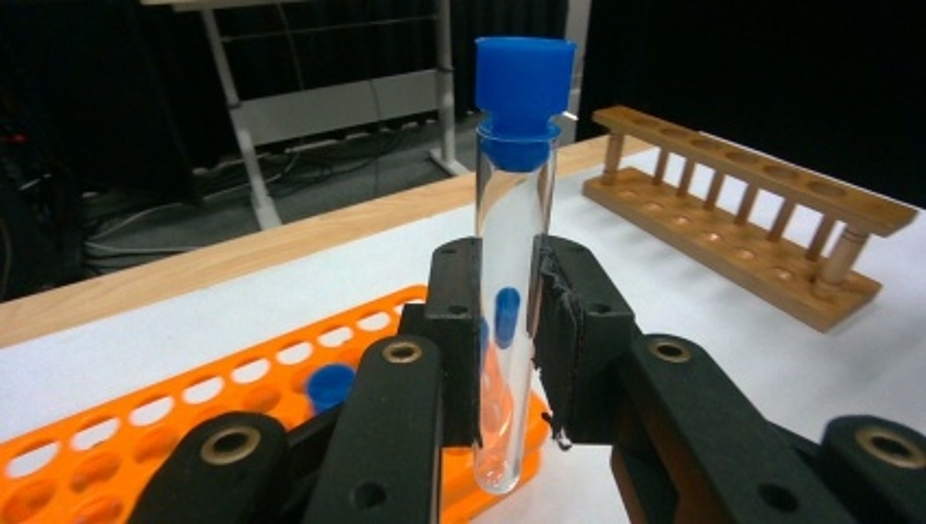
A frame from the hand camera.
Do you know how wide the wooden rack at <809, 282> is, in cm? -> 9.2 cm
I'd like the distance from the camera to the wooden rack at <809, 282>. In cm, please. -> 33.9 cm
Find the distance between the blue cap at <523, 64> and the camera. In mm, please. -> 64 mm
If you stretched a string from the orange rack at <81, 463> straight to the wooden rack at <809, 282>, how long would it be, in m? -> 0.440 m
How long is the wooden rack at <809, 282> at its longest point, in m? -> 0.214 m
